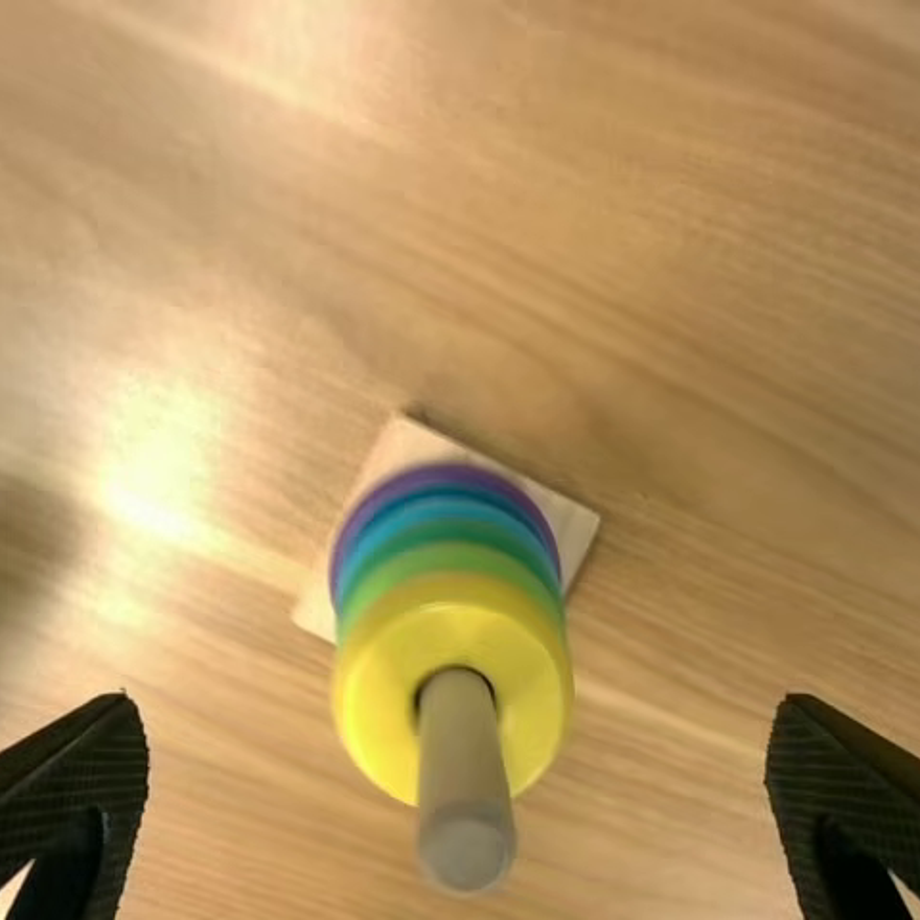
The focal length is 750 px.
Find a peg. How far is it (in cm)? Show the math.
Location: (462, 769)
Endpoints: (419, 781), (507, 780)
Span in the image = √((507 - 419)² + (781 - 780)²) = 88 px
Real span ≈ 1.4 cm
Distance = focal length · real span / span in the image = 750 · 1.4 / 88 = 11.9 cm
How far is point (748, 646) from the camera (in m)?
0.291
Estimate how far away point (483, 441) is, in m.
0.281
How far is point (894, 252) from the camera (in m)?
0.278
